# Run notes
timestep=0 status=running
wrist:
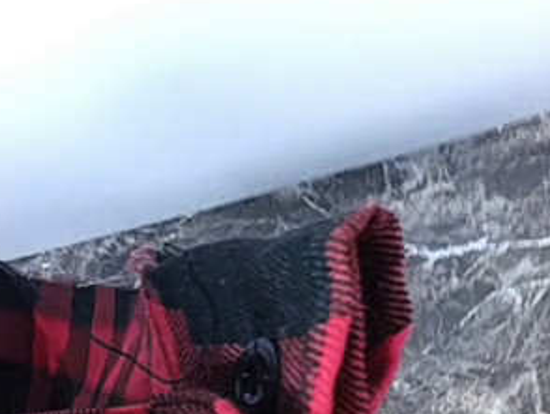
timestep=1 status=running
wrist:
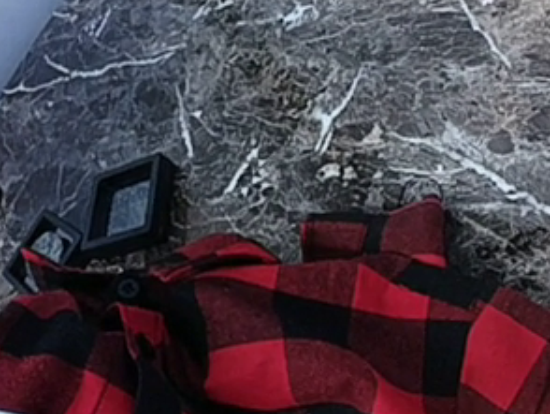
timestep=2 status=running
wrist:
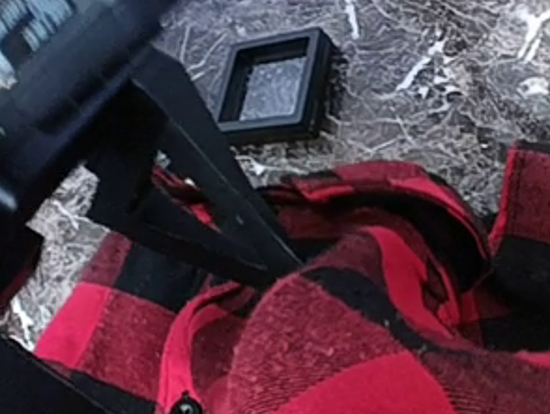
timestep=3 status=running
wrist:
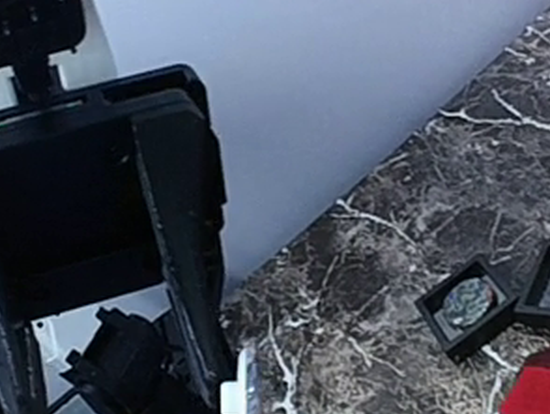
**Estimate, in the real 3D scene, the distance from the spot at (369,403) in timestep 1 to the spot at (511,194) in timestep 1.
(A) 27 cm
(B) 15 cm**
B

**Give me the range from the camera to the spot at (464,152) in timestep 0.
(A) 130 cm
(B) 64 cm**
B

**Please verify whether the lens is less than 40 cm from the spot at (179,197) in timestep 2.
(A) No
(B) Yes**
B

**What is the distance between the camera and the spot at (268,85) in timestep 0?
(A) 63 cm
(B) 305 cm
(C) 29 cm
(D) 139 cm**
A

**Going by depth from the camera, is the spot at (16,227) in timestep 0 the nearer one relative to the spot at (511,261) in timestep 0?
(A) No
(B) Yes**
A

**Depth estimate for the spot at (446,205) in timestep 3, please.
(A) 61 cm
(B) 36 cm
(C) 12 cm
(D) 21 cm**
A

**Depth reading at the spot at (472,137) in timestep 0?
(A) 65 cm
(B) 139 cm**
A

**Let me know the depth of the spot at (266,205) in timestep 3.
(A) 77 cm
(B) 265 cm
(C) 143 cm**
A

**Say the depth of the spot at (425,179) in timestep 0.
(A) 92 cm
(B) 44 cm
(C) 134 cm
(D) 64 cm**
D

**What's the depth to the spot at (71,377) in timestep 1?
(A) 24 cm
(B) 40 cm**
A

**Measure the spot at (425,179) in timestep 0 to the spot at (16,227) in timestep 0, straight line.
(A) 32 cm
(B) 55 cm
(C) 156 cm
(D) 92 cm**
B

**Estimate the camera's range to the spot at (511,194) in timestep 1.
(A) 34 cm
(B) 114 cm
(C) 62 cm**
A

